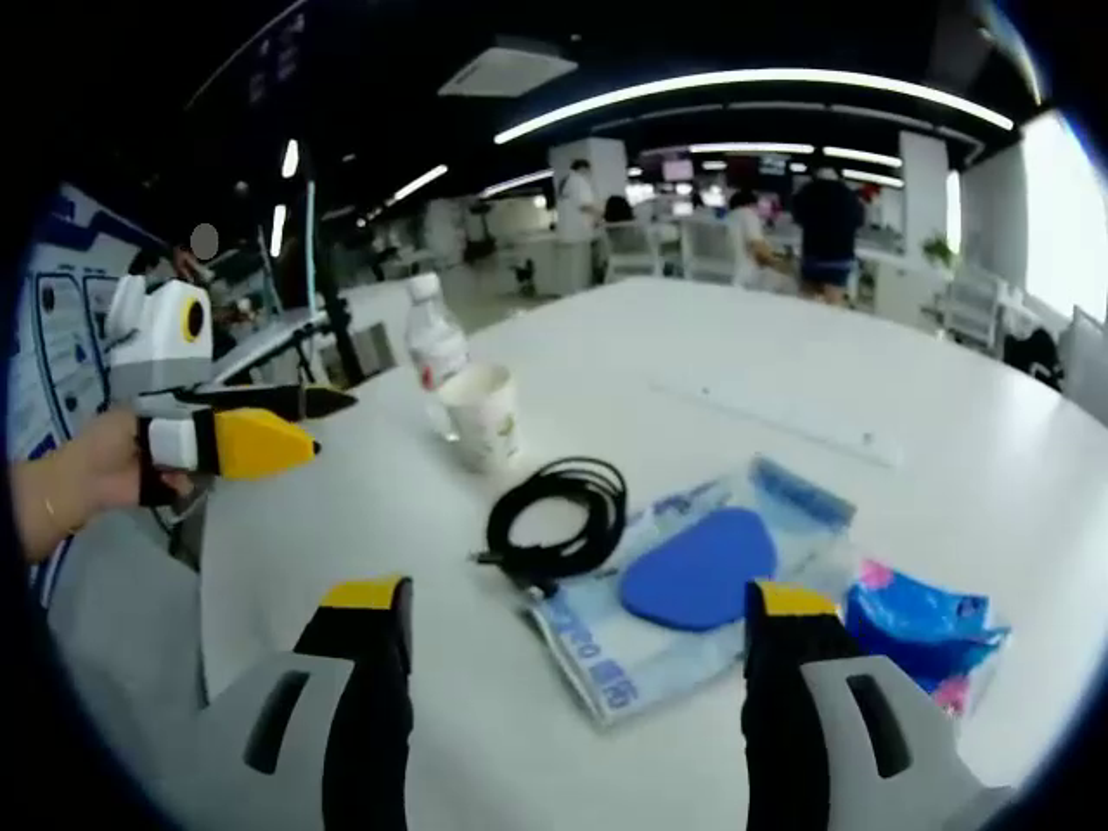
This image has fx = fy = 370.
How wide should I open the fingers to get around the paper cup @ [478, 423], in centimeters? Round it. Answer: About 6 cm.
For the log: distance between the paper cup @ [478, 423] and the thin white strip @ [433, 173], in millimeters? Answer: Just about 5969 mm.
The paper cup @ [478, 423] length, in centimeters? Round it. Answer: Roughly 10 cm at its longest.
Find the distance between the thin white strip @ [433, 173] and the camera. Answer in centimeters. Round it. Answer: Approximately 440 cm.
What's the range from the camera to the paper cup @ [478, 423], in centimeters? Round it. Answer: About 29 cm from the camera.
